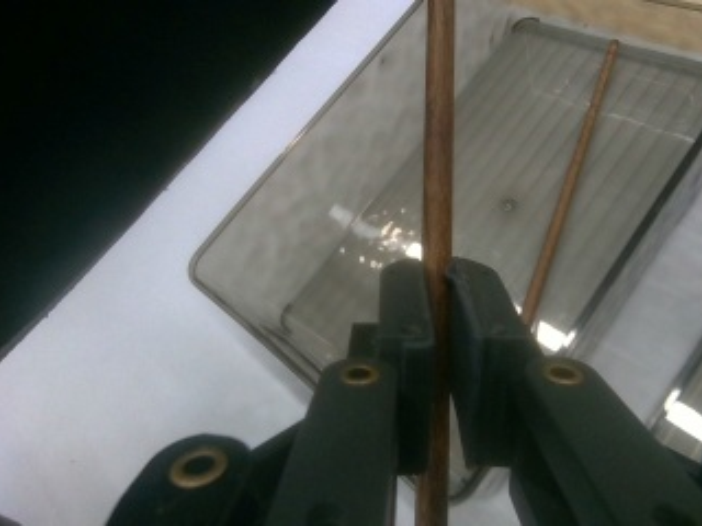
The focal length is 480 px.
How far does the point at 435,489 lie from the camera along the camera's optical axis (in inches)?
3.24

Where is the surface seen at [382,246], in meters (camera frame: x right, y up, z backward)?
(0.019, 0.010, -0.275)

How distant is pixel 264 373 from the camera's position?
0.271 m

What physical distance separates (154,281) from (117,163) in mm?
131

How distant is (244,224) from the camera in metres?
0.232

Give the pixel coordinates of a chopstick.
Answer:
(437, 132)

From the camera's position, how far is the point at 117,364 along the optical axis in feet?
1.037

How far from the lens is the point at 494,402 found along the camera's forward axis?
71 millimetres

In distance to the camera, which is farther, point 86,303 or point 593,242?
point 86,303

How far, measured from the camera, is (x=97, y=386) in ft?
1.032

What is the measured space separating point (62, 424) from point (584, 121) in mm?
364

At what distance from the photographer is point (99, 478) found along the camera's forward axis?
0.284 metres

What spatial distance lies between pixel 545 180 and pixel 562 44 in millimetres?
102

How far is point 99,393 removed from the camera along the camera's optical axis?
31.2 centimetres

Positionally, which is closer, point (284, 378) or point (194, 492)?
point (194, 492)

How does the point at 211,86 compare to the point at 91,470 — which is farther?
the point at 211,86

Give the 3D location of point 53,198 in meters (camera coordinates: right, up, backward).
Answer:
(-0.232, 0.051, -0.393)
